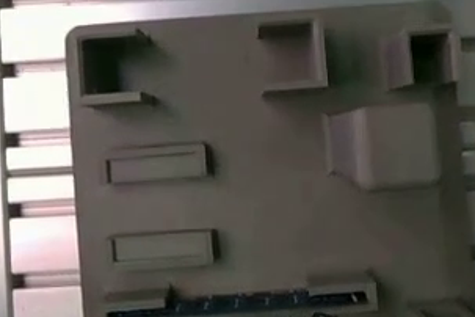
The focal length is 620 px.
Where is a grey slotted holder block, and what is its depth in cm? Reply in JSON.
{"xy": [265, 162], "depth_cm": 34.7}
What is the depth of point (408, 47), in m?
0.312
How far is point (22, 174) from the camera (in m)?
0.352
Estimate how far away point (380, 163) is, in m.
0.209
